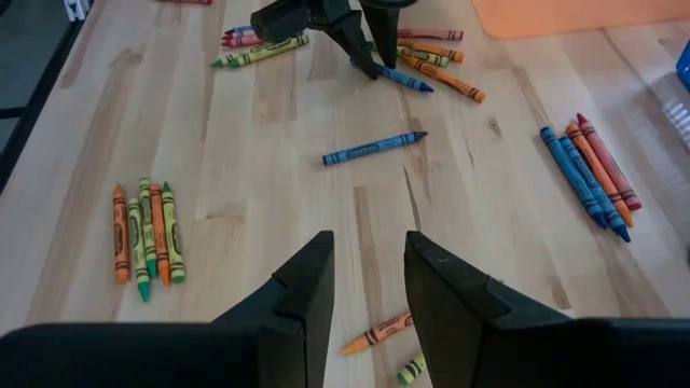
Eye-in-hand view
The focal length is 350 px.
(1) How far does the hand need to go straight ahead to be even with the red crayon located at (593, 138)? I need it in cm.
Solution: 17.9 cm
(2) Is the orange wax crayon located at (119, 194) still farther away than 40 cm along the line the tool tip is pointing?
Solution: No
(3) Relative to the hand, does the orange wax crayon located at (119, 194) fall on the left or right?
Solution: Left
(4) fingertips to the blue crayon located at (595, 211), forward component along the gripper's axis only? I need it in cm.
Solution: 13.1 cm
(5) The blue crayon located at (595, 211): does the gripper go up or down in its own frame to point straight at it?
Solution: Down
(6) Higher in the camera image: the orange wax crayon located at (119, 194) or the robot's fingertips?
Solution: The orange wax crayon located at (119, 194)
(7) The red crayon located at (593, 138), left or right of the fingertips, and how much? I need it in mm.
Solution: Right: 188 mm
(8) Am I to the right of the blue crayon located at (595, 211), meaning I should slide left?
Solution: No
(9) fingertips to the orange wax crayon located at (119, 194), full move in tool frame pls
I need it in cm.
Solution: Left: 20.1 cm / down: 5.0 cm / forward: 17.9 cm
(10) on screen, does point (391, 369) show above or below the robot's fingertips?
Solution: Below
